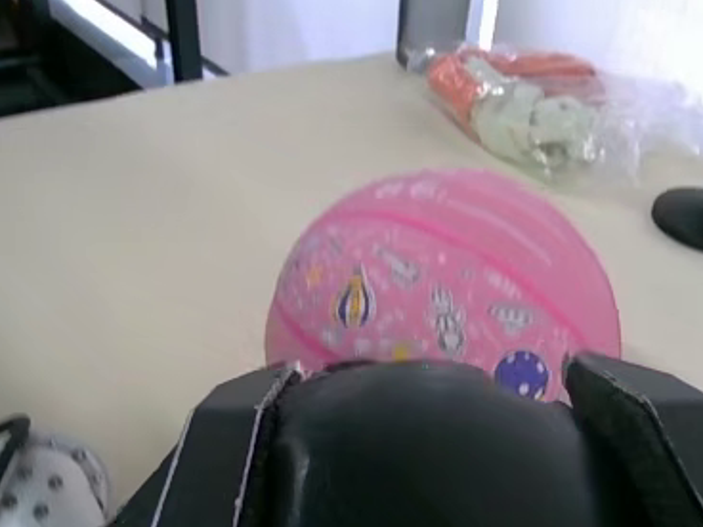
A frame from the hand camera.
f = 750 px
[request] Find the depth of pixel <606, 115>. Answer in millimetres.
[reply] 672 millimetres
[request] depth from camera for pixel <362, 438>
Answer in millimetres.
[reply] 71 millimetres
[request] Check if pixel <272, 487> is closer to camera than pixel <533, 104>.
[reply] yep
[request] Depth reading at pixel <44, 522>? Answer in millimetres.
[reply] 269 millimetres
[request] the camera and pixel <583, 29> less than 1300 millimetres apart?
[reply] yep
